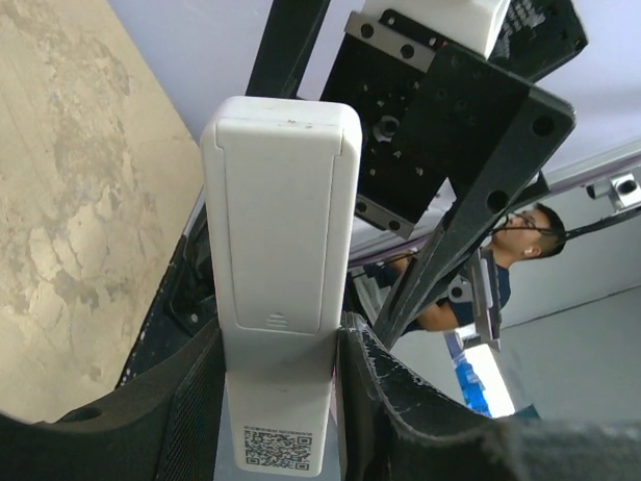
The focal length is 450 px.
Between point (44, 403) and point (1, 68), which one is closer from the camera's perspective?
point (44, 403)

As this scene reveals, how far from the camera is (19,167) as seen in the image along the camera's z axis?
35.8 centimetres

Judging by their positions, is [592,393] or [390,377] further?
[592,393]

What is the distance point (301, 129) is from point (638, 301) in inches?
153.19

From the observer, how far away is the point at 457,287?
37.46 inches

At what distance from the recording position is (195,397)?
0.278ft

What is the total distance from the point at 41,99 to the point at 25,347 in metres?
0.239

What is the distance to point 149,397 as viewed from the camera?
8.0 centimetres

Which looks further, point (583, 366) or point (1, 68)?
point (583, 366)

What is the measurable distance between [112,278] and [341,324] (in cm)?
35.0

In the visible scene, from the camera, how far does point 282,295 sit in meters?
0.117

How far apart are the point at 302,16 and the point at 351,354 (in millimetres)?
139

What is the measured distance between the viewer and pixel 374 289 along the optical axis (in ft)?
5.213

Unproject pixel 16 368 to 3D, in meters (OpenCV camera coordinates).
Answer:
(-0.205, 0.086, 0.293)

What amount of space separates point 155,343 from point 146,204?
0.550ft

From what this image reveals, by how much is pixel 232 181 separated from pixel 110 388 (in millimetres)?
338

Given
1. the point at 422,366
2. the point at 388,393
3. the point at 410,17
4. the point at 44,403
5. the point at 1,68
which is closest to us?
the point at 388,393

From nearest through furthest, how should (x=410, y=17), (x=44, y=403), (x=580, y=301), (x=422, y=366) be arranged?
(x=410, y=17) → (x=44, y=403) → (x=422, y=366) → (x=580, y=301)

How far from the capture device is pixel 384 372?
9.4 cm

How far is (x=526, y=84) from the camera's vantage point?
0.570 feet

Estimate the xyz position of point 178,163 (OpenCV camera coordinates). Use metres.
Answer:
(-0.202, -0.108, 0.630)

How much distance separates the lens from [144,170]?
0.539 m

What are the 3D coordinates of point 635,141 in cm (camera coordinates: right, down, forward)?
(54.7, -17.3, 78.2)
